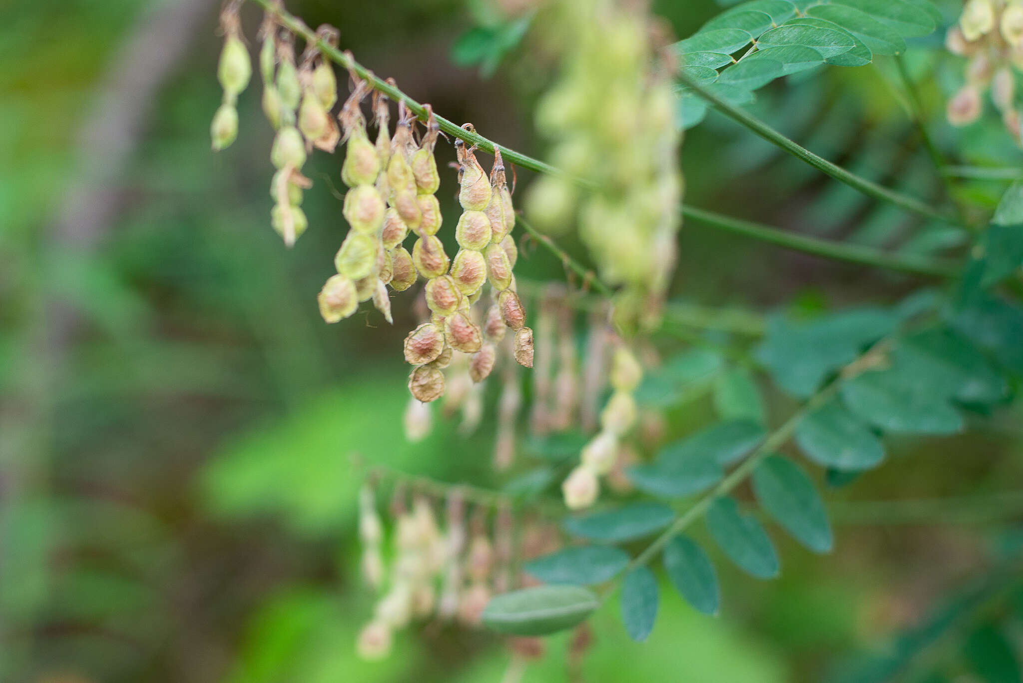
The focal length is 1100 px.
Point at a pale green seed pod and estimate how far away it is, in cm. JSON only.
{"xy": [235, 67], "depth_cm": 18.3}
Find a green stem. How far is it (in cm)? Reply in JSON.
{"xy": [813, 157], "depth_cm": 19.4}
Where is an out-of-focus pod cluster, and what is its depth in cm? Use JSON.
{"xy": [442, 561], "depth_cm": 26.6}
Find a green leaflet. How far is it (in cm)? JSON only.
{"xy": [539, 609], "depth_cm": 21.8}
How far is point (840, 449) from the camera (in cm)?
23.9
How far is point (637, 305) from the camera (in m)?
0.16
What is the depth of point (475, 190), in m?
0.18
